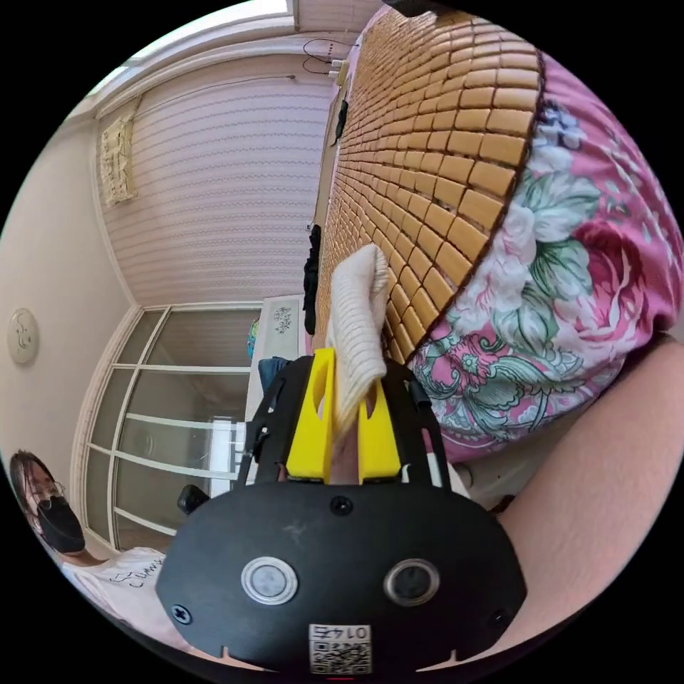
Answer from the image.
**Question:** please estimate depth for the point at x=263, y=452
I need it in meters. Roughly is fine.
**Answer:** 0.06 m from the camera.

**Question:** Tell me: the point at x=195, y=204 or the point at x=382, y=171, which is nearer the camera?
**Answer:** Pretty sure it's the point at x=382, y=171.

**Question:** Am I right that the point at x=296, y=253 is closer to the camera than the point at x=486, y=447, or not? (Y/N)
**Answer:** N

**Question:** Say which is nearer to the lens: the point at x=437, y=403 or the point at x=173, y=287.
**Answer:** Closer: the point at x=437, y=403

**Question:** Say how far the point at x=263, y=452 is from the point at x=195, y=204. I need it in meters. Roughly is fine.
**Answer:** They're about 2.13 m apart.

